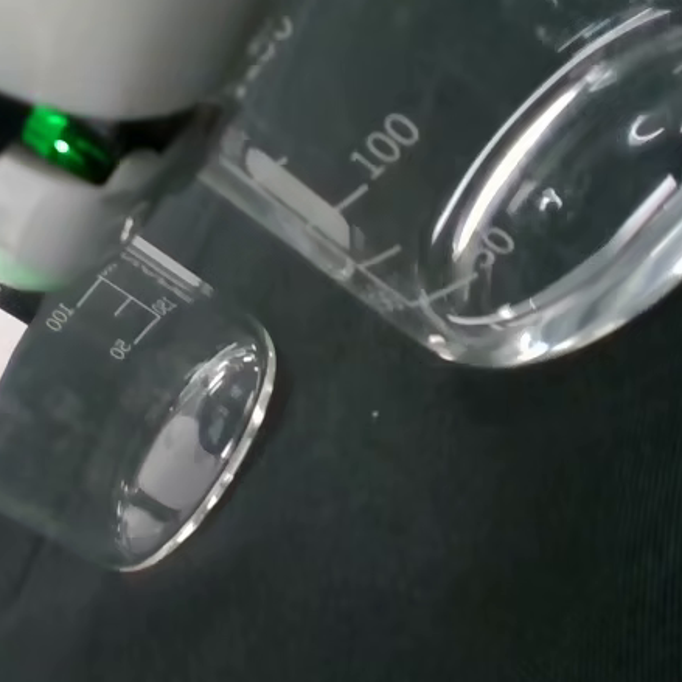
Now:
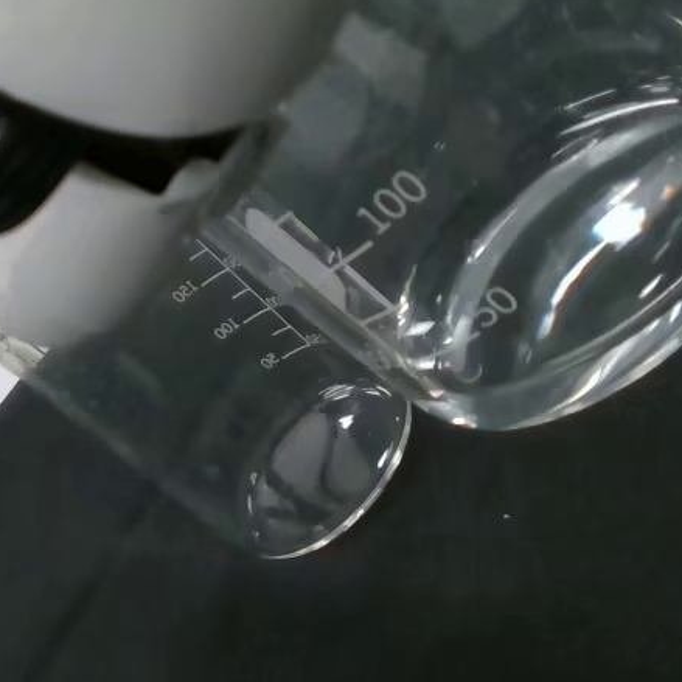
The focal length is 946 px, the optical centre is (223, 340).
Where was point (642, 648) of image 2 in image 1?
[537, 490]
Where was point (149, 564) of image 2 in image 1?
[27, 629]
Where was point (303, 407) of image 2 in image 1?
[172, 397]
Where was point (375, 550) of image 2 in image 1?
[243, 513]
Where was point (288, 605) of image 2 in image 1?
[155, 612]
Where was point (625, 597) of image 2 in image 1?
[511, 441]
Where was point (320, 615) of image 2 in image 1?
[187, 609]
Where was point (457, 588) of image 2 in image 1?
[327, 514]
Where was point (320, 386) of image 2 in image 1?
[185, 366]
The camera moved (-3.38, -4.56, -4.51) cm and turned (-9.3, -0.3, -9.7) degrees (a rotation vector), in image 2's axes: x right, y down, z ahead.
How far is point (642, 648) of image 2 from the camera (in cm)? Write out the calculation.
Same point in image 1: (537, 490)
Lens distortion: small
Without the rotation = (537, 490) rotated by (9.3, 0.3, 9.7) degrees = (521, 386)
Shift in y = 386 - 648 = -262 px
Pixels from centre = 386 - 340 = 46 px
Depth = (focal length · move down - pixels from centre · move ahead) / shift = (946 · (-4.56) - 46 · (-4.51)) / (-262) = (-4313.76 - (-207.46)) / (-262) = -4106.3 / (-262) = 15.7 cm
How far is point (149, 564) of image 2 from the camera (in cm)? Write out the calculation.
Same point in image 1: (27, 629)
Lens distortion: small
Without the rotation = (27, 629) rotated by (9.3, 0.3, 9.7) degrees = (7, 433)
Shift in x = 7 - 149 = -142 px
Pixels from centre = 7 - 223 = -216 px
Depth = (focal length · move right - pixels from centre · move ahead) / shift = (946 · (-3.38) - (-216) · (-4.51)) / (-142) = (-3197.48 - 974.16) / (-142) = -4171.64 / (-142) = 29.4 cm
